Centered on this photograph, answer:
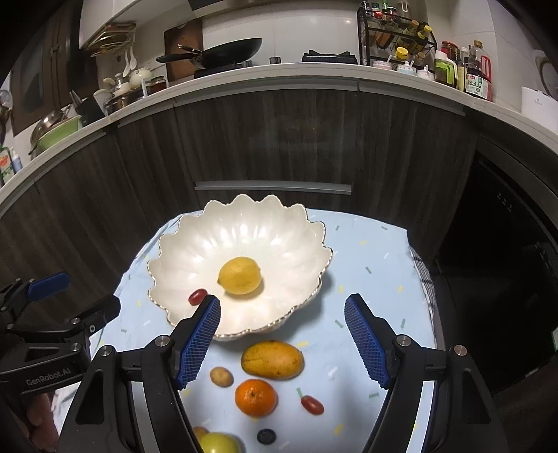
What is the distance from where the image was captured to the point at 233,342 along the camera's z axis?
0.266 m

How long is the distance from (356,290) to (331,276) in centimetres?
4.7

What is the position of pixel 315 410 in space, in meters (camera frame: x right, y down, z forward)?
(0.037, 0.190, 0.182)

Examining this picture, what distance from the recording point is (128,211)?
32.69 inches

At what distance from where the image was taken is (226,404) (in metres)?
0.198

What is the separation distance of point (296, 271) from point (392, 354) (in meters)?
0.275

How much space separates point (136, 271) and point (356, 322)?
42.0 cm

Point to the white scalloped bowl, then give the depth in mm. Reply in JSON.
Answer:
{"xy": [181, 254], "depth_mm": 356}

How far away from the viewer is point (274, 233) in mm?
399

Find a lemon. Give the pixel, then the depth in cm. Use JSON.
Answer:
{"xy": [240, 275], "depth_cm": 28.6}

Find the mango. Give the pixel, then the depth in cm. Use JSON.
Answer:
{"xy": [273, 360], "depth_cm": 21.7}

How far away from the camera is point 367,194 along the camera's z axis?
0.670 metres

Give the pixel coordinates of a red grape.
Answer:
(197, 296)

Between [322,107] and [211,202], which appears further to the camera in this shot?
[322,107]

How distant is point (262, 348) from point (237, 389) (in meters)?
0.060

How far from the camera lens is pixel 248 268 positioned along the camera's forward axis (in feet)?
0.964

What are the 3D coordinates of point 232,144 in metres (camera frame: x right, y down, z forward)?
(-0.165, -0.314, 0.641)

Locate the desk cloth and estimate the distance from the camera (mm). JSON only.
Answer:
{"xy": [370, 265], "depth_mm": 348}

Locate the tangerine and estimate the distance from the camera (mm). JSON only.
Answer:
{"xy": [255, 398], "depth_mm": 180}

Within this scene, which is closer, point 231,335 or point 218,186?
point 231,335

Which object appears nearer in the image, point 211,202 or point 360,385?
point 360,385

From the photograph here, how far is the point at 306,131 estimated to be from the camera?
0.573 m

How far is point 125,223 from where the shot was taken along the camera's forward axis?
2.679ft
